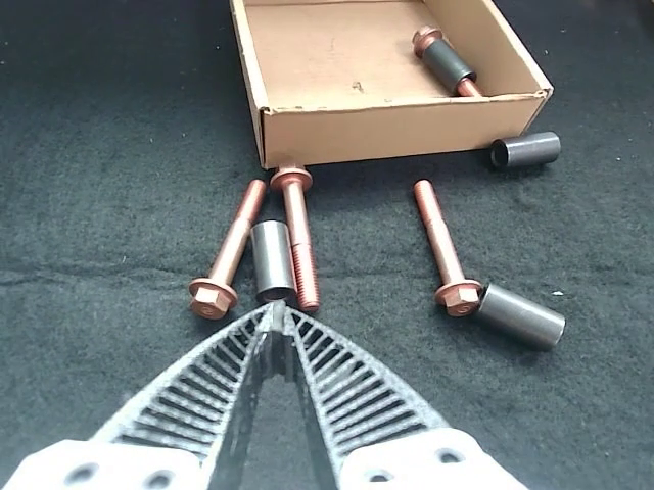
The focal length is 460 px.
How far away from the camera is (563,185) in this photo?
276 millimetres

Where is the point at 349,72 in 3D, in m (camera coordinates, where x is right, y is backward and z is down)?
(0.016, -0.347, -0.127)

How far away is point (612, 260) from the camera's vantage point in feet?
0.784

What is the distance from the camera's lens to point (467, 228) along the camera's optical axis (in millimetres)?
258

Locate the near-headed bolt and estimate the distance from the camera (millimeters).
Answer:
[229, 250], 234 millimeters

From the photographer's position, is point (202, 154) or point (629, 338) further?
point (202, 154)

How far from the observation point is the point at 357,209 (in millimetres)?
261

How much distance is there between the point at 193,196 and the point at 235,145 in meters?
0.049

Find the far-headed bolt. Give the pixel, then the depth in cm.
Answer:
[299, 239], 23.7 cm

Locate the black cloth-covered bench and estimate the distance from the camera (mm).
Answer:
[93,142], 294 mm

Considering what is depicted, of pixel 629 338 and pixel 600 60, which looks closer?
pixel 629 338

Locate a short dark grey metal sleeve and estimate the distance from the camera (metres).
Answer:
(272, 260), 0.222 metres

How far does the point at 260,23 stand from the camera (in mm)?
385

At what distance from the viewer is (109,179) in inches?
10.80

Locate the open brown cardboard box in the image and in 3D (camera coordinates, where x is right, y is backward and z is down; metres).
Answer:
(398, 132), at (0.042, -0.281, -0.067)

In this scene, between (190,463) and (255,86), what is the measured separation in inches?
8.87

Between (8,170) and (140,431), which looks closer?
(140,431)

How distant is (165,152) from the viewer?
28.9 cm

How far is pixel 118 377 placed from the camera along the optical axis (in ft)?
0.642

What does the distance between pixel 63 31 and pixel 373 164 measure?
0.295m

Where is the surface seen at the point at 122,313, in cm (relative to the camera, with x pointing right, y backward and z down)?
(-9.7, -21.6, 3.3)
